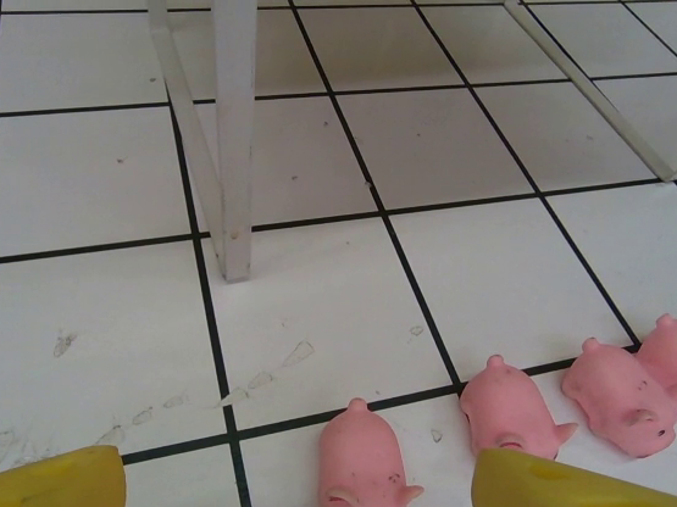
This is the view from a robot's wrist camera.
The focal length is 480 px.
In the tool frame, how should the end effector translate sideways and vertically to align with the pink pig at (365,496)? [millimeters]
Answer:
23 to the right, then 58 down
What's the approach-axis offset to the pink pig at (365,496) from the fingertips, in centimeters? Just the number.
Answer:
4.4
